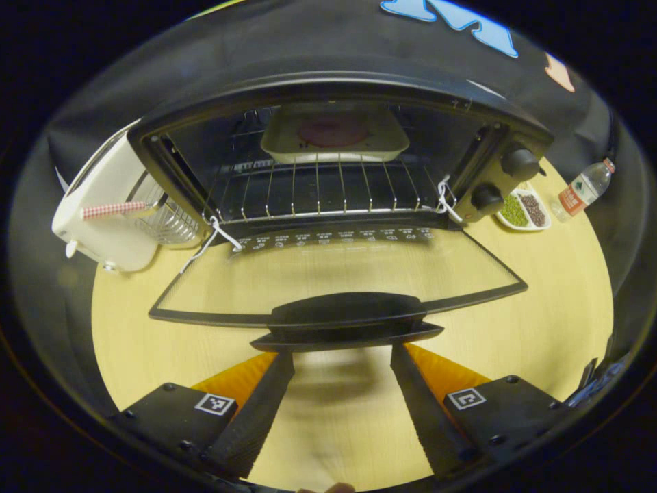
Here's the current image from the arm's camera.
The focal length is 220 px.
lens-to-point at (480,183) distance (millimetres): 168
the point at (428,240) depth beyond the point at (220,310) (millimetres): 34
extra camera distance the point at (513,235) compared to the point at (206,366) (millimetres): 63
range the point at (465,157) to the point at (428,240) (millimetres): 129
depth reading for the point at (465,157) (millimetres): 153
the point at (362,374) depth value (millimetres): 185
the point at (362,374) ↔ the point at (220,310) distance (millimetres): 173
